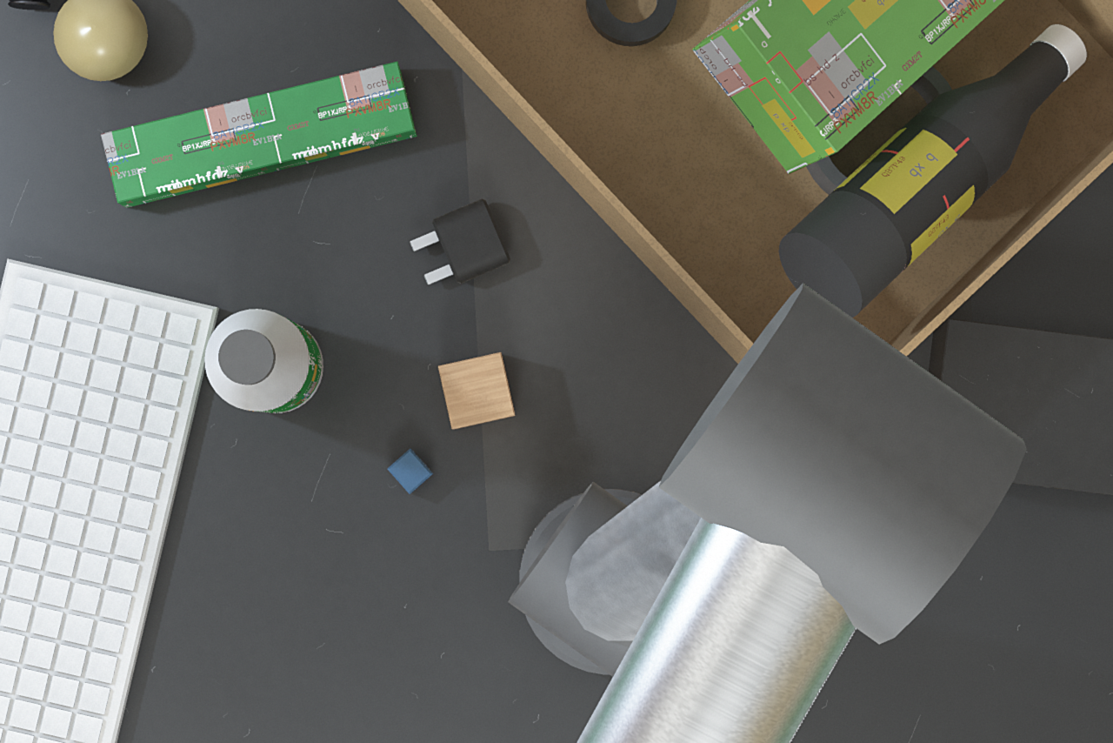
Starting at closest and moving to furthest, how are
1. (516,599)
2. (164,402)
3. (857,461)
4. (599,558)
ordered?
(857,461) < (599,558) < (516,599) < (164,402)

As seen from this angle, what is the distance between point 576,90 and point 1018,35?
0.894ft

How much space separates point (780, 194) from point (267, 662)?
423 mm

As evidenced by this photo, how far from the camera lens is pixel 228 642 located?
5.267ft

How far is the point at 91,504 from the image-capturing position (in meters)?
1.592

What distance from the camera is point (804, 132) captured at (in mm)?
1480

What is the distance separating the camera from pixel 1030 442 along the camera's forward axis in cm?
155.9

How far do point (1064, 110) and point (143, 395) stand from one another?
0.587 meters

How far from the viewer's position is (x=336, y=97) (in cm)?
157.9

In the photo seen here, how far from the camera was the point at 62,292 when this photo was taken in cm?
159.3

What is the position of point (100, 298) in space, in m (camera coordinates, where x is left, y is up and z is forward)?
(0.275, 0.044, 1.593)

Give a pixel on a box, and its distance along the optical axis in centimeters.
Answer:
[258, 135], 157.8 centimeters

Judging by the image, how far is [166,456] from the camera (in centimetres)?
159.4

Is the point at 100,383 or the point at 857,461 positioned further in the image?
the point at 100,383

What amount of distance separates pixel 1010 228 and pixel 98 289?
1.819 feet

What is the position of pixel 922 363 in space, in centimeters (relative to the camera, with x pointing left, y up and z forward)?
(-22.3, 0.5, 161.4)

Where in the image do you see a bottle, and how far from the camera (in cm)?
[263,362], 143.4 cm

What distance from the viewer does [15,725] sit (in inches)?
62.42

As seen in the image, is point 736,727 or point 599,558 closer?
point 736,727
